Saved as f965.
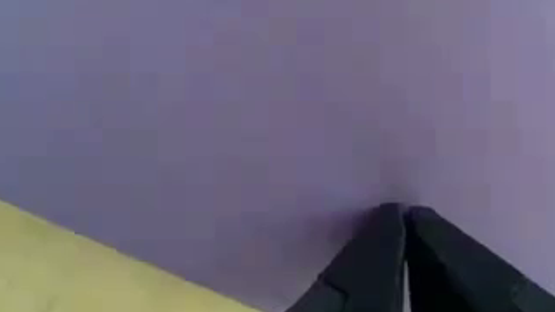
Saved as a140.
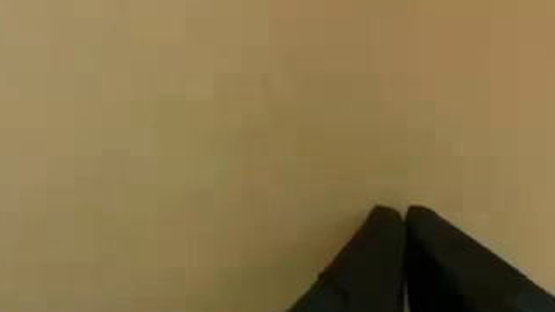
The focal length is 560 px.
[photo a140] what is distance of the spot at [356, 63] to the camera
Looks like 4.5 inches.

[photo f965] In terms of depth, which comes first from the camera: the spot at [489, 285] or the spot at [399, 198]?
the spot at [489, 285]

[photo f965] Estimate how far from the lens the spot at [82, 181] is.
Roughly 4.0 inches from the viewpoint.

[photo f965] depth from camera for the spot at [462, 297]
The spot at [462, 297] sits about 2.7 inches away.

